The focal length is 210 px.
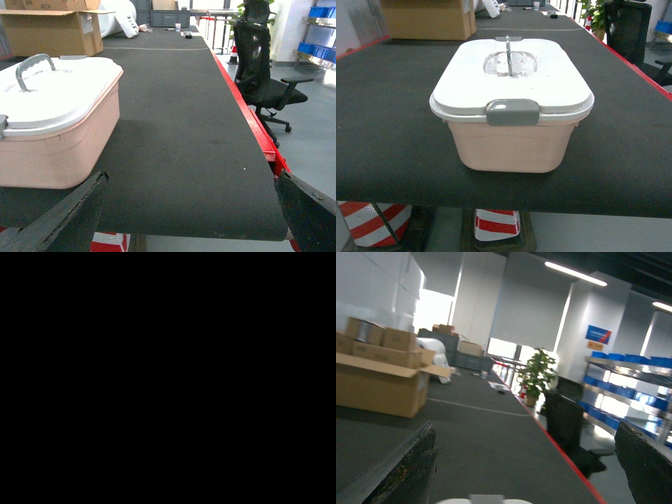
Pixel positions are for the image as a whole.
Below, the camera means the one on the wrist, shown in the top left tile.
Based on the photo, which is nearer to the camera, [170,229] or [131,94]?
[170,229]

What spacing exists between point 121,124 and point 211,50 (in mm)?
1145

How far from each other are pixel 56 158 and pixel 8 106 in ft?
0.33

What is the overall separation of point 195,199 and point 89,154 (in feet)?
0.67

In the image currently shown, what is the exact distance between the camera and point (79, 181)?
1.217ft

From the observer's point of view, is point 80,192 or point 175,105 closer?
point 80,192

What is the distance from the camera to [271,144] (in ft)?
1.66

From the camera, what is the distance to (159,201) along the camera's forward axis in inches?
14.64

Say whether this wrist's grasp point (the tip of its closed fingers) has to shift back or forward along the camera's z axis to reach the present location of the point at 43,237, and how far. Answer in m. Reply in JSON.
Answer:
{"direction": "back", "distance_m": 0.037}

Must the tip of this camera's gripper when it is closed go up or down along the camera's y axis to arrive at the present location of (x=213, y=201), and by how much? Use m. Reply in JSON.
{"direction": "down", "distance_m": 0.101}

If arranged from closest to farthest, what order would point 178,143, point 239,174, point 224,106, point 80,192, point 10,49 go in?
point 80,192, point 239,174, point 178,143, point 224,106, point 10,49

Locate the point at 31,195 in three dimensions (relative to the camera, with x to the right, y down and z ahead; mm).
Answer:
(-249, 115, 377)

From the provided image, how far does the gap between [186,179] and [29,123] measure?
0.27m

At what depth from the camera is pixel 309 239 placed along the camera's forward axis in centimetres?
8.0

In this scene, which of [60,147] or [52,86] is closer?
[60,147]

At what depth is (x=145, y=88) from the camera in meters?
0.83

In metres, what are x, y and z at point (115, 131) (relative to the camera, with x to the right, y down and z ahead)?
(-0.144, -0.001, 0.552)

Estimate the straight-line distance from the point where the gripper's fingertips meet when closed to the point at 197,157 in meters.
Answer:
0.37

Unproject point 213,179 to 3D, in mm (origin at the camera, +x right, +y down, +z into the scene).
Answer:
(81, 93, 407)

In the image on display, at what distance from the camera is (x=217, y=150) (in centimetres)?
48.4

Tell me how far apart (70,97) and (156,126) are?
0.914 feet

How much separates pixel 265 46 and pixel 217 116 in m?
1.08

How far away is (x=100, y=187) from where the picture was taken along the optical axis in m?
0.10

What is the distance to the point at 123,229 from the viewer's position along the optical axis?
35.6cm

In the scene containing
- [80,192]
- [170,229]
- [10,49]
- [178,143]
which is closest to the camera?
[80,192]

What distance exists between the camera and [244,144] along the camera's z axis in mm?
503

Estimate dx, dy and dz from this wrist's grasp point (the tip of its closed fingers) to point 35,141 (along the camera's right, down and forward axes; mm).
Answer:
(-195, -8, 189)
